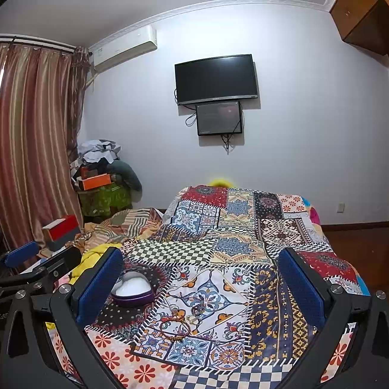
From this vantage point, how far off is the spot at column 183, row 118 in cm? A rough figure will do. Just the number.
166
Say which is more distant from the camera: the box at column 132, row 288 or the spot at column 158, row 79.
spot at column 158, row 79
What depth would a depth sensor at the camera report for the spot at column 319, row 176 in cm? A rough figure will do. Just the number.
143
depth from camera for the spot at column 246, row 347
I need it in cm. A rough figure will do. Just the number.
22
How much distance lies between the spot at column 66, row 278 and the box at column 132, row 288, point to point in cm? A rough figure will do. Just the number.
45
